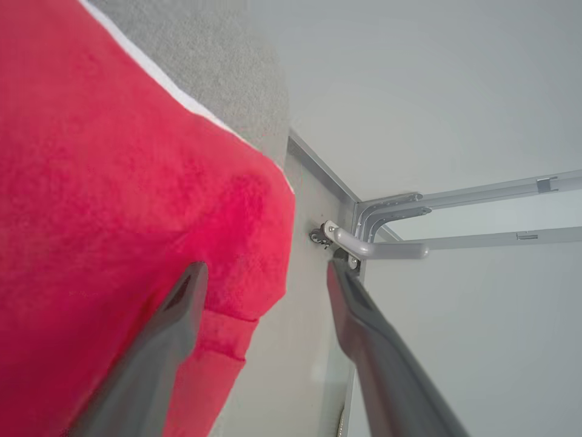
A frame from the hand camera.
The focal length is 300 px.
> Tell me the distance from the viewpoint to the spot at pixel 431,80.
45.8 centimetres
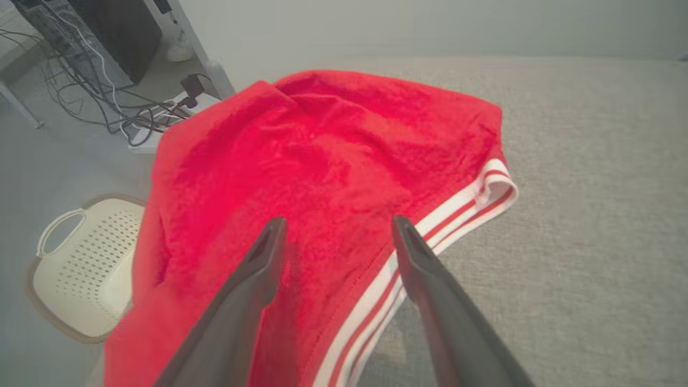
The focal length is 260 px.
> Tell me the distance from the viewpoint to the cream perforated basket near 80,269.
57.0 centimetres
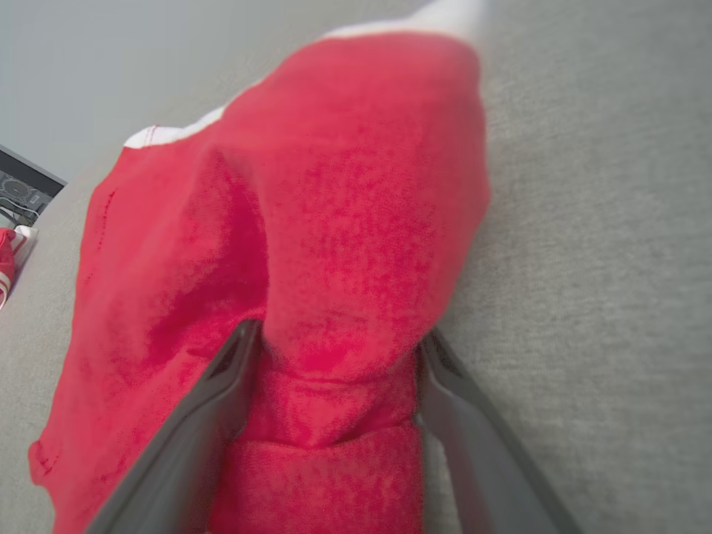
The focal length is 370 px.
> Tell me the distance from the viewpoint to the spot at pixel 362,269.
7.5 centimetres
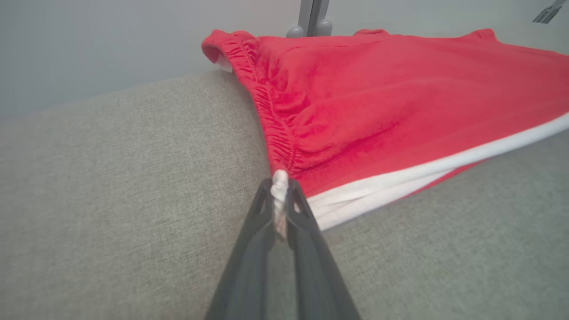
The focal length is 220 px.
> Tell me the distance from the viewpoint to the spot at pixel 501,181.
14.3 centimetres
